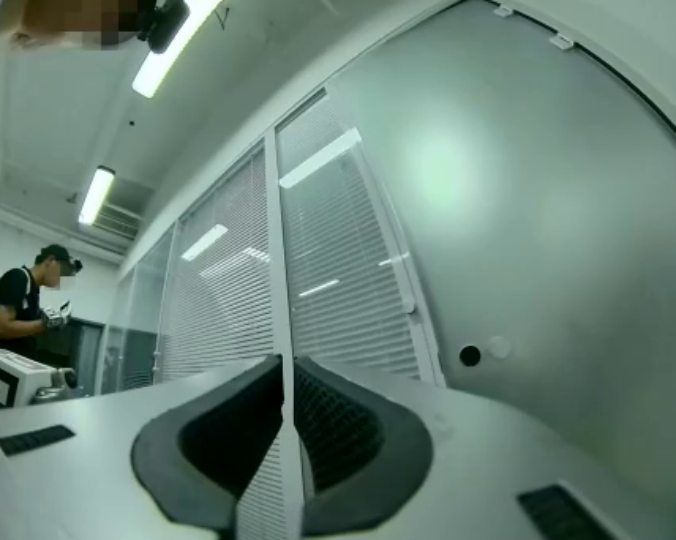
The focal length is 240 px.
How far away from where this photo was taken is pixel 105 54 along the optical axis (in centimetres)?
96.6

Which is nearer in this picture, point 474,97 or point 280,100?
point 474,97

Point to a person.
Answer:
[27,299]

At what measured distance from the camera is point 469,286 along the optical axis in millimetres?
546

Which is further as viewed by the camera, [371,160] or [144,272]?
[144,272]

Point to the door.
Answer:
[533, 242]

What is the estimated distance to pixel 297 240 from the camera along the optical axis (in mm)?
879

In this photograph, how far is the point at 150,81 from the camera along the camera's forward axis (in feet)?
3.158

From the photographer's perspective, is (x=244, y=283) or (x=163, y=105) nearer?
(x=244, y=283)

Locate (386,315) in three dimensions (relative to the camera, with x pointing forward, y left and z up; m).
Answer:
(0.642, -0.127, -0.118)

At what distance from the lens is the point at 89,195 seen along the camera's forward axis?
1.601 m

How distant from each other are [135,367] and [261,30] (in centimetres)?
326.5

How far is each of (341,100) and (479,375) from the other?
43.64 inches

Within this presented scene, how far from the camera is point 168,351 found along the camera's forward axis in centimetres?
125.9

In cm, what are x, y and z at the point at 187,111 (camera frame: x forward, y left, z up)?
(191.4, 160.4, 174.8)

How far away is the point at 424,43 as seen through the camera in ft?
2.454

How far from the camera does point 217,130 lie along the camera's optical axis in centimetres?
179.0

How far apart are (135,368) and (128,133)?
2680 millimetres

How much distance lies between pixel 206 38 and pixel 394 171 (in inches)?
88.95
